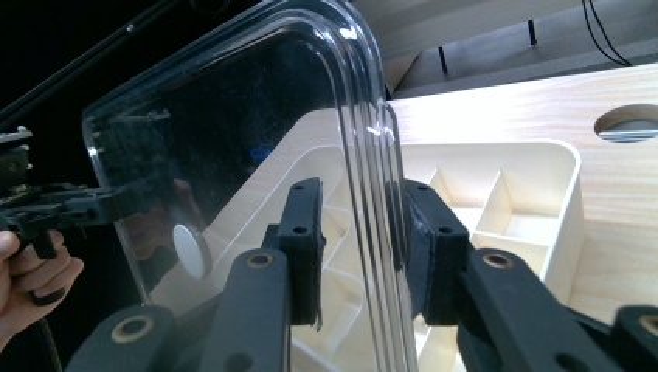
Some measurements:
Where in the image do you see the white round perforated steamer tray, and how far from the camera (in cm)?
I don't see any white round perforated steamer tray in this image.
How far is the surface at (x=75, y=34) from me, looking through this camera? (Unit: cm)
The surface at (x=75, y=34) has a depth from the camera of 109.6 centimeters.
